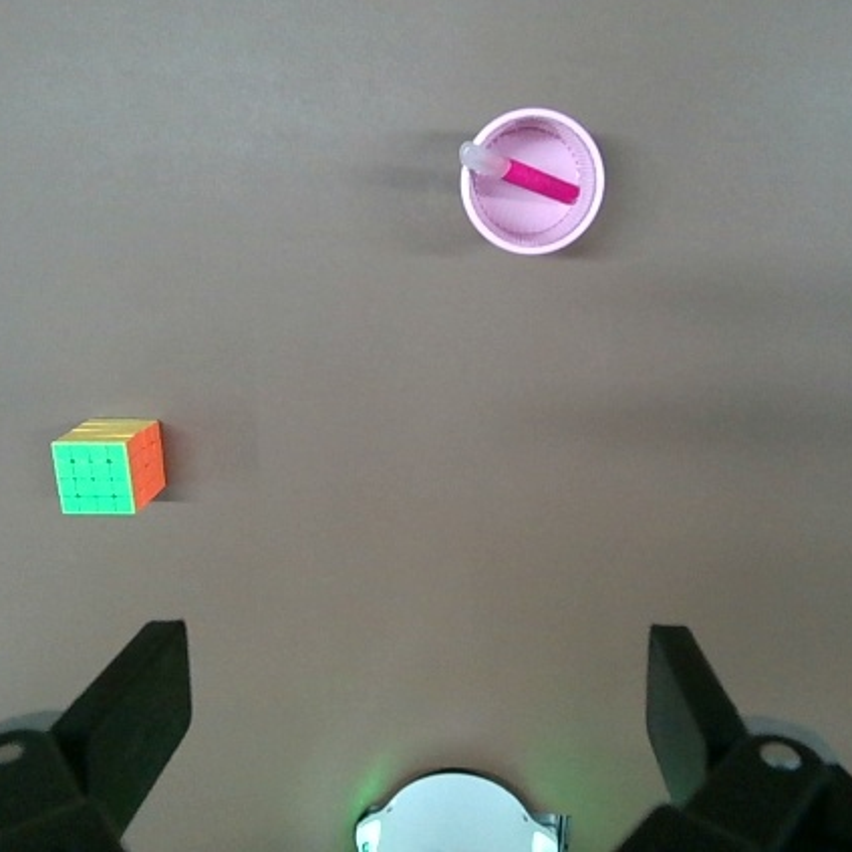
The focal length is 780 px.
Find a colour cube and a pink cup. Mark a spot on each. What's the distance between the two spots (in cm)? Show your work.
Colour cube: at (109, 470), depth ≈ 58.8 cm
Pink cup: at (516, 218), depth ≈ 58.3 cm
Offset in the image plane ≈ 36.1 cm
Depth offset = 58.8 − 58.3 = 0.5 cm
Total distance = √(offset in the image plane² + depth offset²) = √(36.1² + 0.5²) = 36.1 cm
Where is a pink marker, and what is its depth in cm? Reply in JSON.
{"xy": [486, 162], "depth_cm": 47.8}
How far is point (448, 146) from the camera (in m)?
0.575
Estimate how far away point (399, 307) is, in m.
0.607
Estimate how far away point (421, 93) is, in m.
0.567
